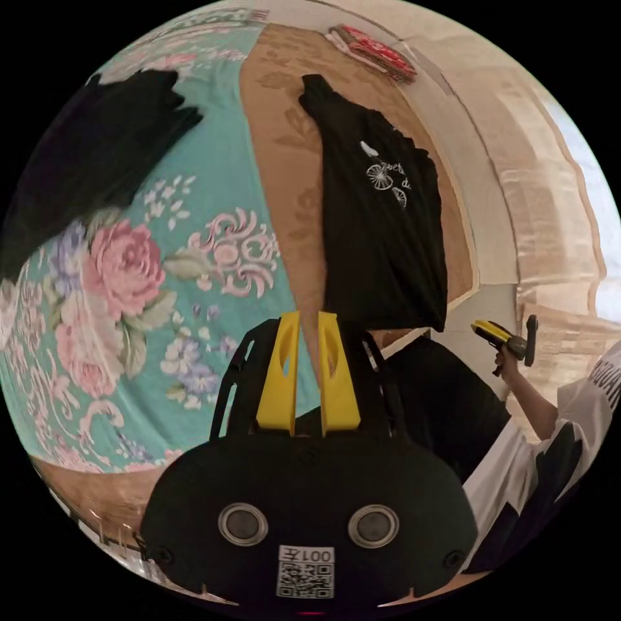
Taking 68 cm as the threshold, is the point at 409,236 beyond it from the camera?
no
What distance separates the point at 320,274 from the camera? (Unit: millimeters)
270 mm
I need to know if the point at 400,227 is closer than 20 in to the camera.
yes
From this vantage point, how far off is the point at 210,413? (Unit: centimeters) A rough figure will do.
20 cm
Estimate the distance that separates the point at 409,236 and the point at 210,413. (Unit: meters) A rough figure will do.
0.51 m
